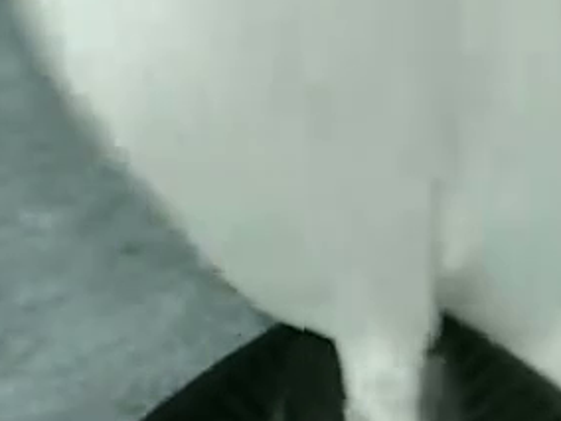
1. What's the distance from my viewpoint to the spot at [174, 28]? I need it in cm.
9.3
2. The spot at [180, 317] closer than 30 cm to the lens?
yep
3. farther from camera: the spot at [10, 56] than the spot at [74, 402]?
nope
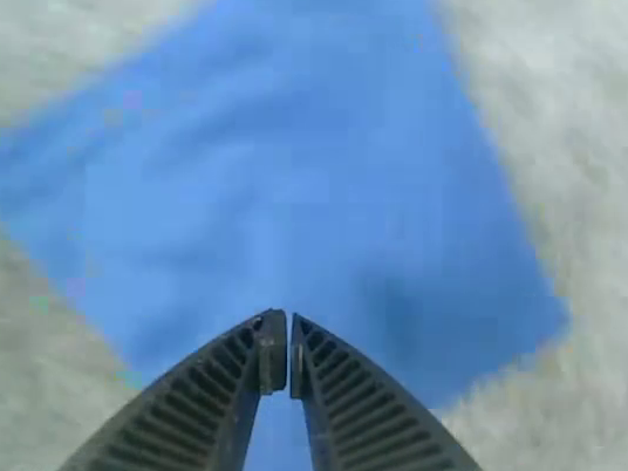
4. What's the distance from my viewpoint to the spot at [50, 374]? I need it in cm.
20.3
5. The spot at [186, 246] closer than 10 cm to the lens?
nope
6. farther from camera: the spot at [8, 62] than the spot at [627, 229]?
nope
